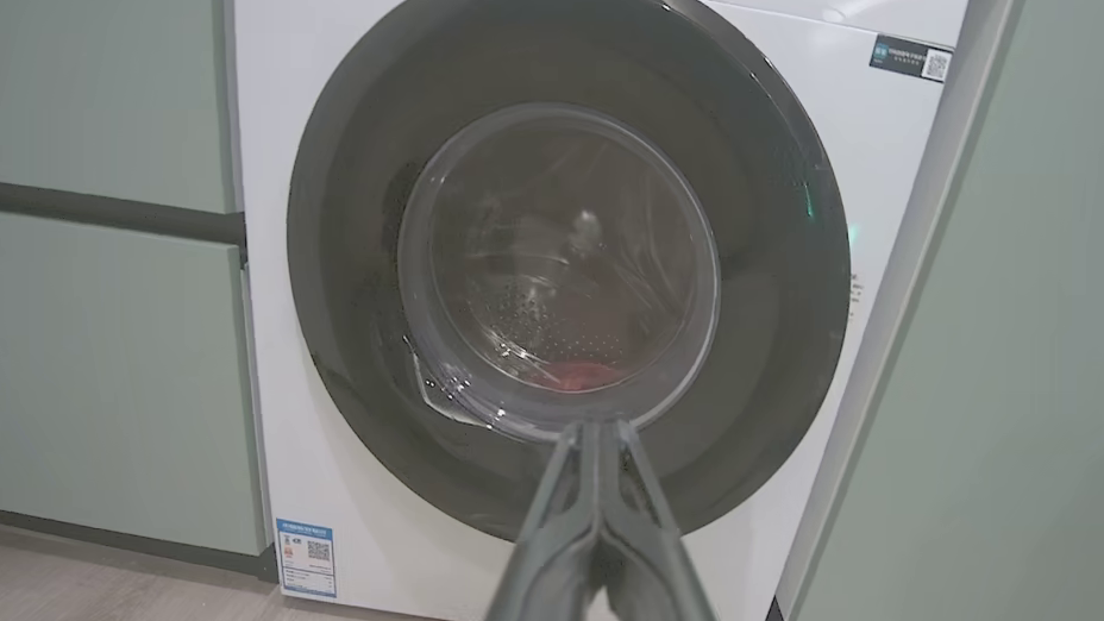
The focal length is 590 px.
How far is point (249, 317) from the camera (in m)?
0.590
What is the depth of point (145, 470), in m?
0.666
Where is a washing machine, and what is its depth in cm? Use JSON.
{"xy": [579, 151], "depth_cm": 52.2}
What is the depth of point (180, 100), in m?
0.501
